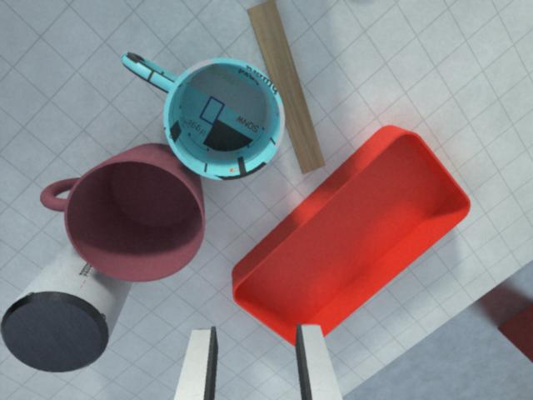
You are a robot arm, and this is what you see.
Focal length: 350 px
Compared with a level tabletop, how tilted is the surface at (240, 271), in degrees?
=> 90
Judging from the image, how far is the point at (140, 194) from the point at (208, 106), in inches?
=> 4
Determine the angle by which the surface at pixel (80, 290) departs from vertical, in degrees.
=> 0
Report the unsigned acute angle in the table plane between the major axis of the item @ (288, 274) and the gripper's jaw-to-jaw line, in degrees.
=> 44
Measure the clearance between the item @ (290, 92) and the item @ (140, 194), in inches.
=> 4
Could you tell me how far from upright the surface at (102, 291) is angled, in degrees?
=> 0
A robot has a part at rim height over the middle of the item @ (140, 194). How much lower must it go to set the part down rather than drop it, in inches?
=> 3
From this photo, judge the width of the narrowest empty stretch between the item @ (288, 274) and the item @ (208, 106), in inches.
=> 3
